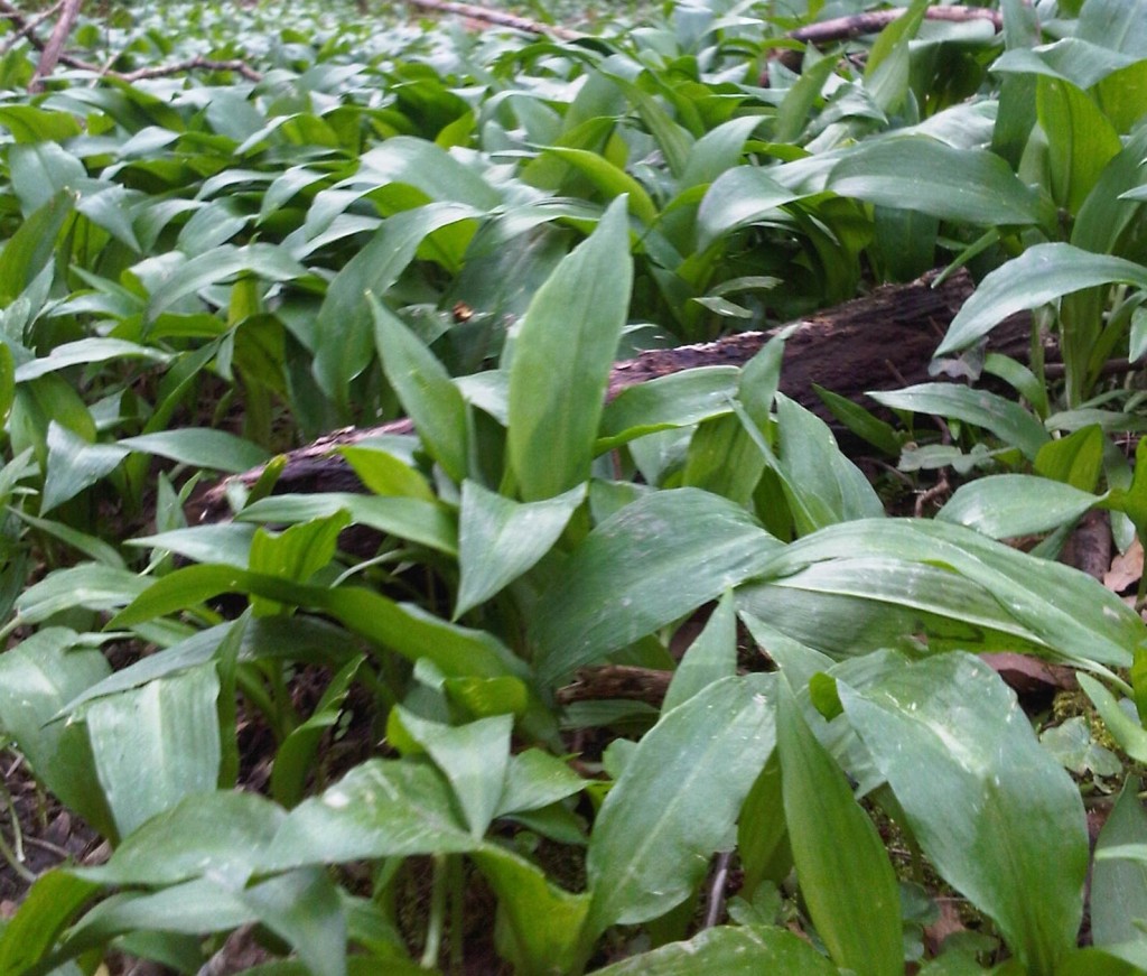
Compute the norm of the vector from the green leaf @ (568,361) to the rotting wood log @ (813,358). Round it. 0.25 meters
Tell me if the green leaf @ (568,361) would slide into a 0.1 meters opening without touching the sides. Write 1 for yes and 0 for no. 1
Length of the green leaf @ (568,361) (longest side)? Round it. 0.15 meters
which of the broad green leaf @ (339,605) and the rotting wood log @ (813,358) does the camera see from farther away the rotting wood log
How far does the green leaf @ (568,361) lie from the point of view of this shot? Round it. 0.70 meters
